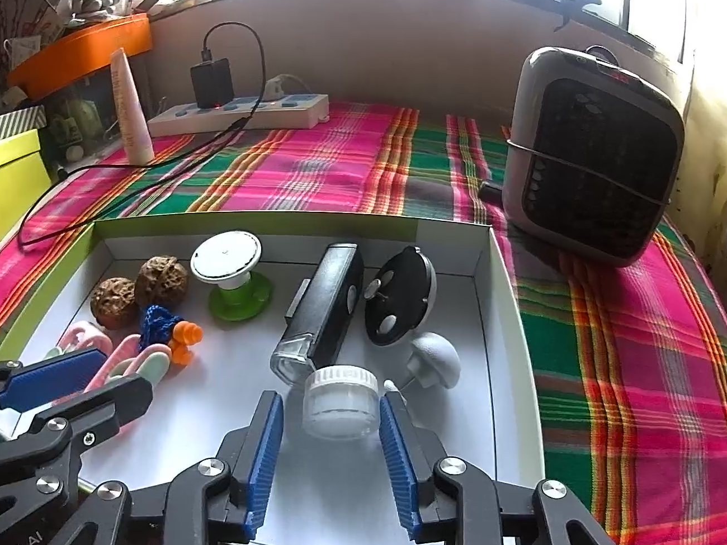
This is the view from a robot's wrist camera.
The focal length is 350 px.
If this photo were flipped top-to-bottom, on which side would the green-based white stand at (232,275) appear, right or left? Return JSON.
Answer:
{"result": "left"}
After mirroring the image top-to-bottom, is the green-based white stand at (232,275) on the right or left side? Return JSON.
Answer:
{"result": "left"}
